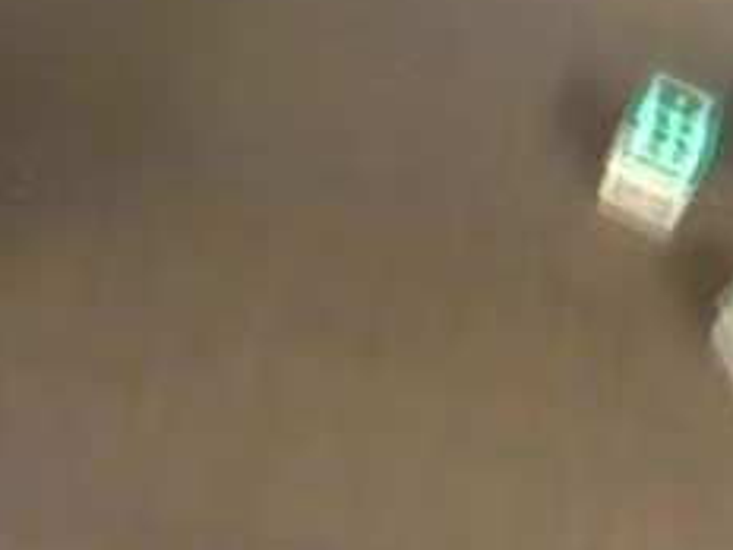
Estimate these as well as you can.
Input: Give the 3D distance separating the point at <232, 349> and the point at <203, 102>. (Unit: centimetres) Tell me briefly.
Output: 9.8 cm or so.
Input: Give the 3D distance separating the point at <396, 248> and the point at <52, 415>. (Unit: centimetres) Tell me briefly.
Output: 11.9 cm or so.
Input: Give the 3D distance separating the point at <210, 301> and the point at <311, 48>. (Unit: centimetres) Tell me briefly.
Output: 11.0 cm or so.
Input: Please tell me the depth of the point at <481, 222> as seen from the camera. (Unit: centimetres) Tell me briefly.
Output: Looks like 36.1 cm.
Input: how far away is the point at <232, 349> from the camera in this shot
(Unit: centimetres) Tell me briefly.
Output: Roughly 34.0 cm from the viewpoint.
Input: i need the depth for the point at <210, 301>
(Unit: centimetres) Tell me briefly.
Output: Estimated at 34.7 cm.
